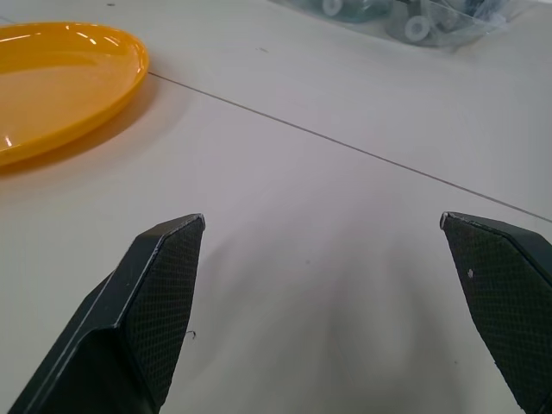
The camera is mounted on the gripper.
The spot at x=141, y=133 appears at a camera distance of 0.22 m.
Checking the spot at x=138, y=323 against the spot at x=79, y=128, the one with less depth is the spot at x=138, y=323.
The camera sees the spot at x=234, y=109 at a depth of 0.25 m.
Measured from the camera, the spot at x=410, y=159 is 0.22 m away.
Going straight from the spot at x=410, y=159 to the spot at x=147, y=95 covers 0.20 m.
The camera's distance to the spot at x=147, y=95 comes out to 0.26 m.
